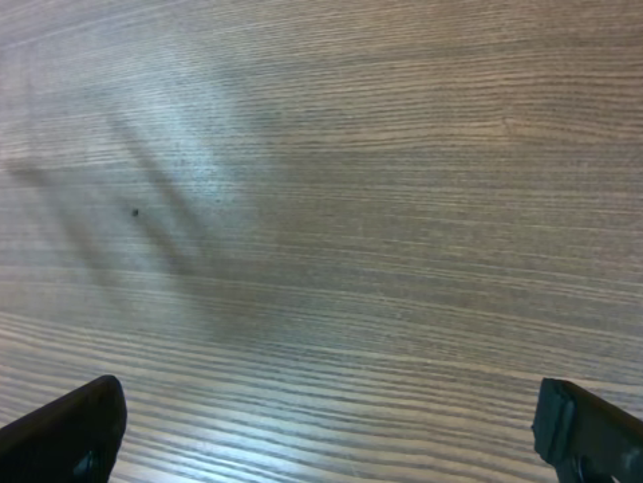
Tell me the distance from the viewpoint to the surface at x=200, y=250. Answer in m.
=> 0.299 metres.
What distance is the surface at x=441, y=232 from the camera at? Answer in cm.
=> 23.9 centimetres.
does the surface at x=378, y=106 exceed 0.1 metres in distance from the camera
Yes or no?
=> Yes.
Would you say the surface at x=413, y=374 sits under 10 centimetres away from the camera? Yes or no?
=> No.
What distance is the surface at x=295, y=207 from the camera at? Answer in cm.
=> 27.2 centimetres.
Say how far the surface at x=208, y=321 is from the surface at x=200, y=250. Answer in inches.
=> 1.9 inches.
